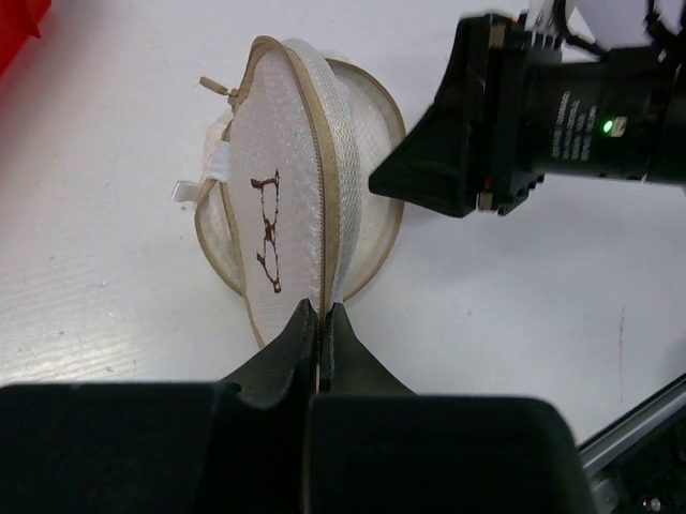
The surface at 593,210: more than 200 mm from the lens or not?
Yep.
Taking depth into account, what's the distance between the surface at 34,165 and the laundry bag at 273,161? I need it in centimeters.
Around 22.1 cm.
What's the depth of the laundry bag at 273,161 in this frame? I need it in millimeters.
About 159 mm from the camera.
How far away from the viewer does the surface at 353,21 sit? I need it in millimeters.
Maybe 434 mm.
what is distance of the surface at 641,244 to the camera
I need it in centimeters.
47.7 cm.
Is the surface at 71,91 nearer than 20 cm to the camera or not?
Nope.
